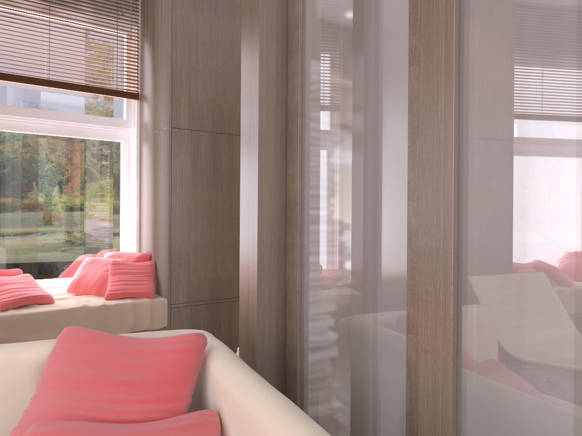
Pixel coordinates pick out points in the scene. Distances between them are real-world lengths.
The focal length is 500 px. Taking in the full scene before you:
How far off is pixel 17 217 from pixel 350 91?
3282 millimetres

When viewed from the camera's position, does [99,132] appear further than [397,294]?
Yes

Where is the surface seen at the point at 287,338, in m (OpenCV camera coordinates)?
(-0.01, 0.42, 1.77)

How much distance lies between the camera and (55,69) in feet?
12.7

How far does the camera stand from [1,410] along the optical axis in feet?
4.84

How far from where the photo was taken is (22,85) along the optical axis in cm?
374

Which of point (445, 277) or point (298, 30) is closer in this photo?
point (445, 277)

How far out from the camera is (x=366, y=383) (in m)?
1.32

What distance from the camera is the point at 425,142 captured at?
1013 mm

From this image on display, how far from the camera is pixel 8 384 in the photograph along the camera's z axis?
1.48 meters

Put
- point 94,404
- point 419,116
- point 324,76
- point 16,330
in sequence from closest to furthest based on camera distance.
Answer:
point 419,116 < point 94,404 < point 324,76 < point 16,330

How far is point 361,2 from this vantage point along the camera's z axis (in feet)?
4.42

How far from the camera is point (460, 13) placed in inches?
37.1

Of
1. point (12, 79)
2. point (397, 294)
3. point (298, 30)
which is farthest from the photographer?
point (12, 79)

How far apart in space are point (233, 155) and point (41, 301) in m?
1.75

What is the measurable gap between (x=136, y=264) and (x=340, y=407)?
2742 millimetres

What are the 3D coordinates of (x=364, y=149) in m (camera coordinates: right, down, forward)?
(0.19, -0.18, 1.33)

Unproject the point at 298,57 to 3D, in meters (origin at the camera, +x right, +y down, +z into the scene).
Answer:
(0.03, -0.54, 1.69)

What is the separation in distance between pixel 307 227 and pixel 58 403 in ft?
2.88

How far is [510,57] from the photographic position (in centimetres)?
83

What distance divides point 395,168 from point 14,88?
350cm

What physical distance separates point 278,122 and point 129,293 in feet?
7.74

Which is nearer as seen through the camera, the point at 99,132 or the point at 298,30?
the point at 298,30
